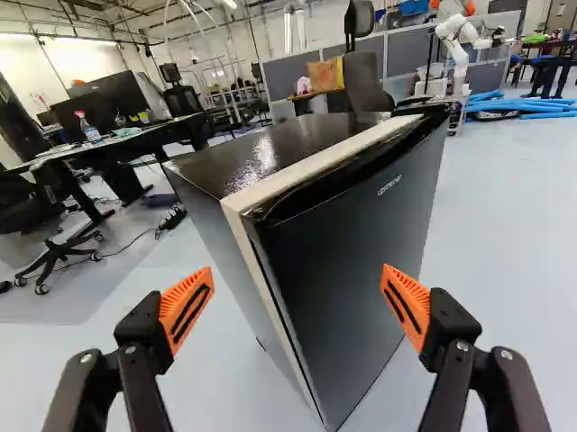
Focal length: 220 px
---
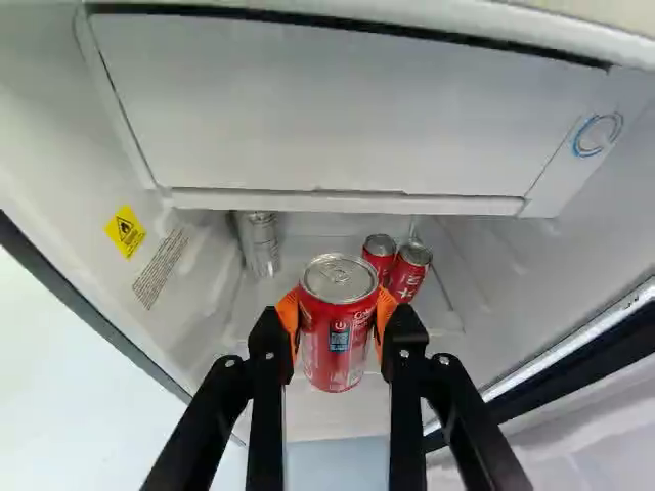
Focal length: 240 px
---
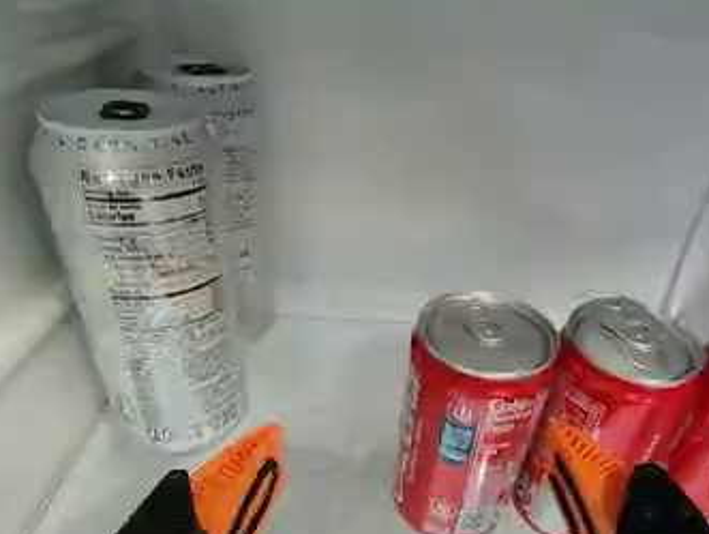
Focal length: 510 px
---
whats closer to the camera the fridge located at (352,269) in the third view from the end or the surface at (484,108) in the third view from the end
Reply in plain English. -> The fridge located at (352,269) in the third view from the end.
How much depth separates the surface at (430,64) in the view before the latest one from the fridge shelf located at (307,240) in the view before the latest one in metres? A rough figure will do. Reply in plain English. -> By about 0.41 m.
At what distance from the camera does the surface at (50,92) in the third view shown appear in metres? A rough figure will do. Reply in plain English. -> Around 0.24 m.
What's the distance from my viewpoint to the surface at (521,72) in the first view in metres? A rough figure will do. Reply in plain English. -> 3.82 m or so.
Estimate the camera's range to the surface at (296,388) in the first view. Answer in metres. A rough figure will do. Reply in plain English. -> Somewhere near 0.76 m.
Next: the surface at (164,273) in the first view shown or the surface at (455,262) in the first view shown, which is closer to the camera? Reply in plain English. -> The surface at (455,262) in the first view shown is the nearer one.
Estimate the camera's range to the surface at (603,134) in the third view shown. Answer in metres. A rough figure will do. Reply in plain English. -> Looks like 0.32 m.
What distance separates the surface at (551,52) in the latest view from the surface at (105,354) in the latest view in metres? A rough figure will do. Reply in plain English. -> My estimate is 0.28 m.
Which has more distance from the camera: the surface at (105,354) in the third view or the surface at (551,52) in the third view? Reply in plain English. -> The surface at (551,52) in the third view lies farther out.
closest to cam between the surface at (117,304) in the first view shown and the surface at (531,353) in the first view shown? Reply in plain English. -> Should be the surface at (531,353) in the first view shown.
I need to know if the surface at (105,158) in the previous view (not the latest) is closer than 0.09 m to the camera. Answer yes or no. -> no
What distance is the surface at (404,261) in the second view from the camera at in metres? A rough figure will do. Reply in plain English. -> Roughly 0.39 m from the viewpoint.
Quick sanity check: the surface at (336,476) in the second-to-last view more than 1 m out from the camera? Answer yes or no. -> no
